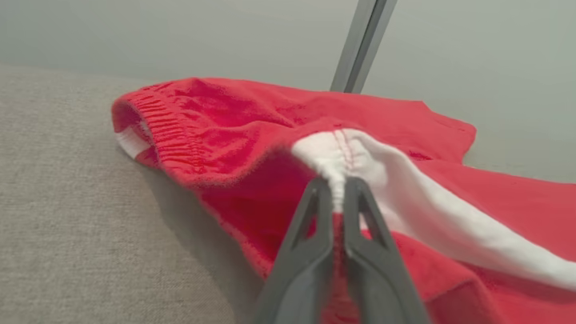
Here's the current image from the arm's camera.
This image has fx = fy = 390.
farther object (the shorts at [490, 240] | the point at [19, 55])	point at [19, 55]
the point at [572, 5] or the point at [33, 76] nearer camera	point at [33, 76]
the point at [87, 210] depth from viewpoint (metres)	0.20
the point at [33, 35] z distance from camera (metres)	0.56
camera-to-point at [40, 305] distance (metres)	0.16
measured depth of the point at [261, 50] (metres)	0.63
